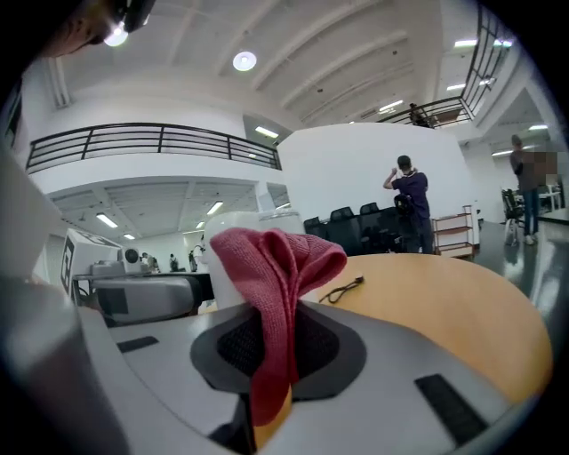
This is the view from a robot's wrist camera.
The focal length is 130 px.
farther from camera (the spot at pixel (375, 139) vs the spot at pixel (205, 127)) = the spot at pixel (205, 127)
the spot at pixel (334, 120) camera range = 5.25 meters
the spot at pixel (182, 176)/the spot at pixel (212, 150) farther from lens = the spot at pixel (212, 150)
